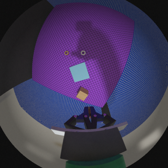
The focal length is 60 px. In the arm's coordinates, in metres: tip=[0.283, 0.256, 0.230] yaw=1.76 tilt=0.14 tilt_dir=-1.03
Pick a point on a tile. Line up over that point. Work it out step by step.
Tile: at (79, 72)
Spot straight below the gripper: (90, 74)
Offset right in the image ≈ -0.066 m
Offset up in the image ≈ 0.016 m
Image right, in the arm's axes = (cos(yaw), sin(yaw)) = (cos(1.76), sin(1.76)) = (-0.188, 0.982)
Image up, in the arm's axes = (-sin(yaw), cos(yaw)) = (-0.982, -0.188)
Move = offset right × image right + offset up × image up = -0.066 × (-0.188, 0.982) + 0.016 × (-0.982, -0.188) = (-0.003, -0.068) m
Goal = tip + move = (0.283, 0.256) + (-0.003, -0.068) = (0.280, 0.188) m
Distance to move = √((-0.003)² + (-0.068)²) = 0.068 m
Lined up before moving (within 0.02 m)? 0.068 ≥ 0.02, so no
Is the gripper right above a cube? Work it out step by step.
Cube: at (82, 94)
Spot straight below the gripper: (90, 74)
Offset right in the image ≈ -0.043 m
Offset up in the image ≈ -0.107 m
Image right, in the arm's axes = (cos(yaw), sin(yaw)) = (cos(1.76), sin(1.76)) = (-0.188, 0.982)
Image up, in the arm's axes = (-sin(yaw), cos(yaw)) = (-0.982, -0.188)
Move = offset right × image right + offset up × image up = -0.043 × (-0.188, 0.982) + (-0.107) × (-0.982, -0.188) = (0.113, -0.022) m
Goal = tip + move = (0.283, 0.256) + (0.113, -0.022) = (0.396, 0.234) m
Distance to move = √(0.113² + (-0.022)²) = 0.115 m
Lined up (within 0.02 m)? 0.115 ≥ 0.02, so no
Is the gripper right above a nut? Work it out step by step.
Nut: at (82, 51)
Spot straight below the gripper: (90, 74)
Offset right in the image ≈ -0.047 m
Offset up in the image ≈ 0.142 m
Image right, in the arm's axes = (cos(yaw), sin(yaw)) = (cos(1.76), sin(1.76)) = (-0.188, 0.982)
Image up, in the arm's axes = (-sin(yaw), cos(yaw)) = (-0.982, -0.188)
Move = offset right × image right + offset up × image up = -0.047 × (-0.188, 0.982) + 0.142 × (-0.982, -0.188) = (-0.131, -0.073) m
Goal = tip + move = (0.283, 0.256) + (-0.131, -0.073) = (0.152, 0.183) m
Distance to move = √((-0.131)² + (-0.073)²) = 0.150 m
Lined up (within 0.02 m)? 0.150 ≥ 0.02, so no
